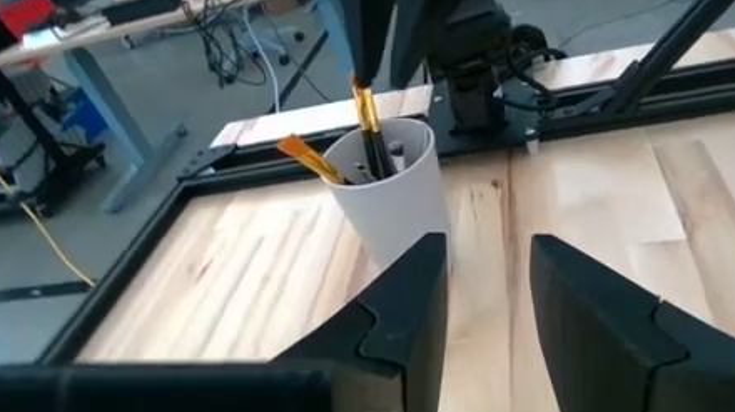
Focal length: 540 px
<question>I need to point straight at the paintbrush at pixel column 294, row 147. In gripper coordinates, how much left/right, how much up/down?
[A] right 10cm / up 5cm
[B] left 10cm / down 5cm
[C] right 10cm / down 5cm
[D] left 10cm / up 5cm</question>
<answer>[B]</answer>
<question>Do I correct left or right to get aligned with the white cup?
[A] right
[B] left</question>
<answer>[B]</answer>
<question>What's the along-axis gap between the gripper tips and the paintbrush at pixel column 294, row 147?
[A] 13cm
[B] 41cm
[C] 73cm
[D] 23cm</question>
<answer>[D]</answer>
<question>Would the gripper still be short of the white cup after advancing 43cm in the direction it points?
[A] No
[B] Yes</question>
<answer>[A]</answer>
